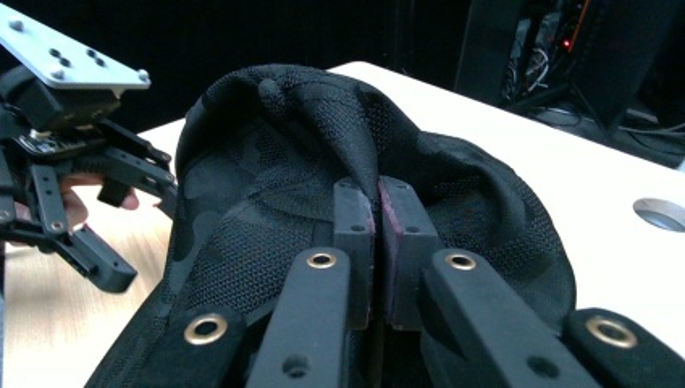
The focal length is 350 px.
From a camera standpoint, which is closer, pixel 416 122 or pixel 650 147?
pixel 416 122

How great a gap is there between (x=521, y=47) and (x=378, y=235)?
1.876m

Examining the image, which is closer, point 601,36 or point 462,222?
point 462,222

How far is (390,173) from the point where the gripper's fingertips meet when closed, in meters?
0.021

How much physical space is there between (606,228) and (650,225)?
0.133ft

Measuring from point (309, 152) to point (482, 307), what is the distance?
0.079m

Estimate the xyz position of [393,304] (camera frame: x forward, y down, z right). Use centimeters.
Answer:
(8.4, 2.6, 1.2)

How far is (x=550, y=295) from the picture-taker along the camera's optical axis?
0.293 feet

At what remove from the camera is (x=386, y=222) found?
0.294ft

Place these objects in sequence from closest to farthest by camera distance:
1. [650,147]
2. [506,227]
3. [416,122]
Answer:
[506,227] → [416,122] → [650,147]

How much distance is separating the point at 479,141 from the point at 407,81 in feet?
0.729

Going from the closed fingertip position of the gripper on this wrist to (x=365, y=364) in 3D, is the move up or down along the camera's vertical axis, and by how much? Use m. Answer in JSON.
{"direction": "down", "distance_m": 0.039}

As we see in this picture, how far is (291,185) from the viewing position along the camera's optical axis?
116 mm

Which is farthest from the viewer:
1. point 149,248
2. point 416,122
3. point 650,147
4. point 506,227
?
point 650,147

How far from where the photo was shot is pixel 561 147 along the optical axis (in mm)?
438

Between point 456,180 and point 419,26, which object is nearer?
point 456,180

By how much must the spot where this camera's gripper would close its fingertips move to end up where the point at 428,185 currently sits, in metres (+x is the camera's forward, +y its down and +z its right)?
(0.011, -0.010, 0.022)

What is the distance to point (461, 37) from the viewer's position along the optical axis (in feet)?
4.910

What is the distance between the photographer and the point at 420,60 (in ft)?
5.617

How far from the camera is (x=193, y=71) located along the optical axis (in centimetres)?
105.5

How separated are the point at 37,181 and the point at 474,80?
164.0cm

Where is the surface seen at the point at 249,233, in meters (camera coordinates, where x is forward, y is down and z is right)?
(0.093, 0.011, -0.024)

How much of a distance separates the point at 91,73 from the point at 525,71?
75.41 inches

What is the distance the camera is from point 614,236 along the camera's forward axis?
12.61 inches

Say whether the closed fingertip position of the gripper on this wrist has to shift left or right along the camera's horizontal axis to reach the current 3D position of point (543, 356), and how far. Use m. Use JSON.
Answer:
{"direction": "right", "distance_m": 0.019}

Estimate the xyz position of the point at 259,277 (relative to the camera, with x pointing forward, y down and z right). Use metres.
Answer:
(0.084, 0.020, -0.020)

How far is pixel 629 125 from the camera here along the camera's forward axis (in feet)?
5.745
